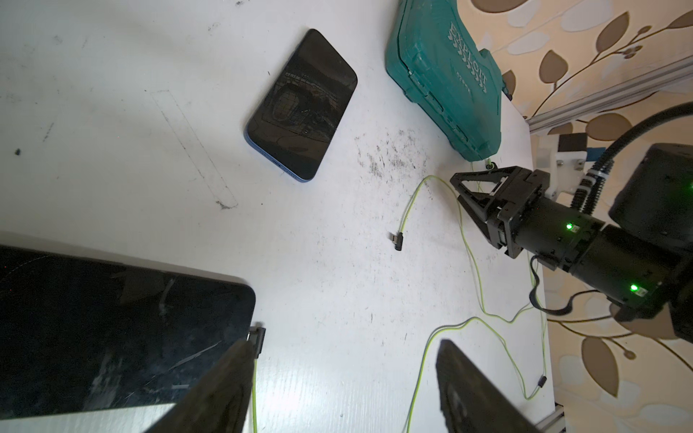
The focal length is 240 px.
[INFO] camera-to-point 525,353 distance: 488 millimeters
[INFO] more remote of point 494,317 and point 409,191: Point 494,317
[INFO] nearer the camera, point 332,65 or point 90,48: Point 90,48
